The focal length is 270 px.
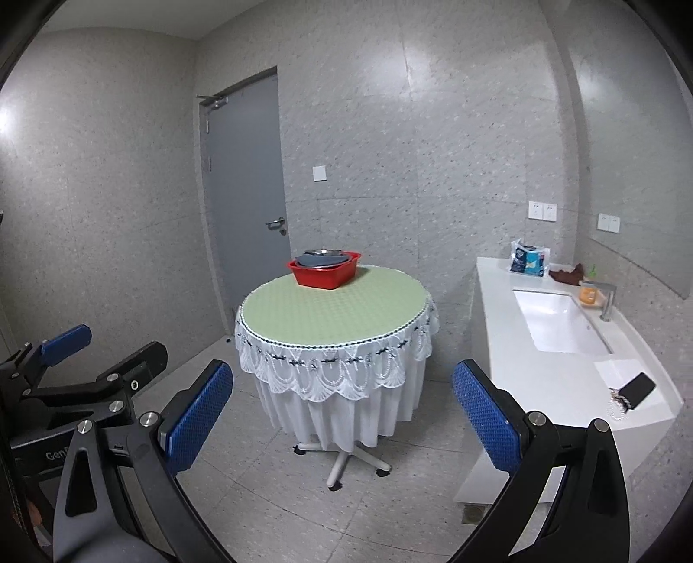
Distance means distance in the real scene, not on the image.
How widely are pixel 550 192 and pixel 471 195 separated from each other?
42.8 cm

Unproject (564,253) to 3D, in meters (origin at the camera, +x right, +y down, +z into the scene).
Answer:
(1.116, -0.183, 0.979)

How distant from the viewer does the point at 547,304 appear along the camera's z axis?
2.494 ft

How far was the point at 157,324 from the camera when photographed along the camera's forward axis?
1668mm

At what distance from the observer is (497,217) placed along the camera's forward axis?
109.3cm

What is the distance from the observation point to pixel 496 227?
111.2cm

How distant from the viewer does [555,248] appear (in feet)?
3.267

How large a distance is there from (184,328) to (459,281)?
2.080 meters

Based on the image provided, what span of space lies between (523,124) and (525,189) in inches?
13.02

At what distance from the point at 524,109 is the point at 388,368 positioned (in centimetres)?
131.9

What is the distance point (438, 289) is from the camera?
135.3 cm

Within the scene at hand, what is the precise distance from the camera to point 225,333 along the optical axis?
2409 millimetres

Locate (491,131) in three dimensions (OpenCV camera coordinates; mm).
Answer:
(707, -752, 948)

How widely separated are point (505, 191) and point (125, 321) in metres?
2.445

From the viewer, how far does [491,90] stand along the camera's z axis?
85.0 centimetres

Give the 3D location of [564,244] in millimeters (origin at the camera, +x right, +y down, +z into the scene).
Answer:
(1106, -229, 964)

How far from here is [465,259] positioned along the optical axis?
1233 mm

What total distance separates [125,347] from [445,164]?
2316mm
